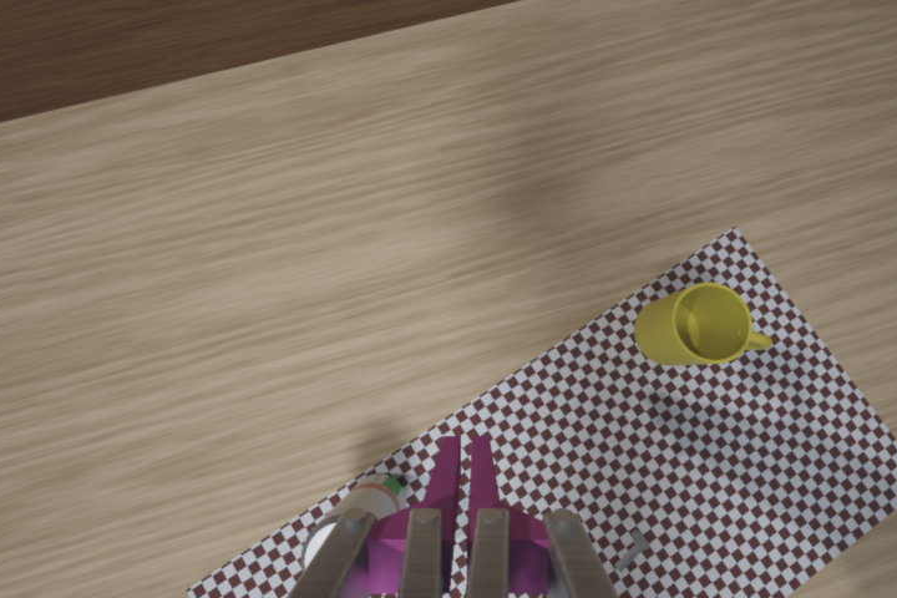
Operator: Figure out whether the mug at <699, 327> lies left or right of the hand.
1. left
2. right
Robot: 2
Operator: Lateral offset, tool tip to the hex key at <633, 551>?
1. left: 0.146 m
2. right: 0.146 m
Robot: 2
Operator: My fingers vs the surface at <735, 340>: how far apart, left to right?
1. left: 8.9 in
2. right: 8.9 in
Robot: 2
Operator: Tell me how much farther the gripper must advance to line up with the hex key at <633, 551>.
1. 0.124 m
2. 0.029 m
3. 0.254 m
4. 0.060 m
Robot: 3
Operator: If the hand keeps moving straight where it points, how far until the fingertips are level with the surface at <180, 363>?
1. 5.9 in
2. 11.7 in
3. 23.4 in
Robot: 2
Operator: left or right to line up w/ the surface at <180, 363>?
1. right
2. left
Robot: 2
